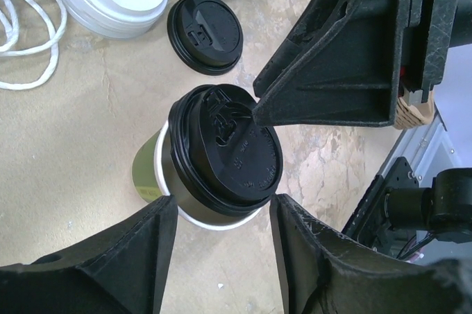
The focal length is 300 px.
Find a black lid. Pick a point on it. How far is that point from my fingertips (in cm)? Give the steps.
Where the fingertips would meet: at (224, 200), depth: about 14.8 cm
Black lid: at (204, 29), depth: about 31.6 cm
Forward = object depth - fingertip depth = 31.6 - 14.8 = 16.8 cm
Right of the fingertips: about -3.1 cm
Down from the fingertips: about -15.4 cm
Straight-line distance = sqrt(forward^2 + right^2 + down^2) = sqrt(16.8^2 + (-3.1)^2 + (-15.4)^2) = 23.0 cm
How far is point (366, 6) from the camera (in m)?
0.135
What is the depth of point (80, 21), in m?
0.254
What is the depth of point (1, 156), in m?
0.215
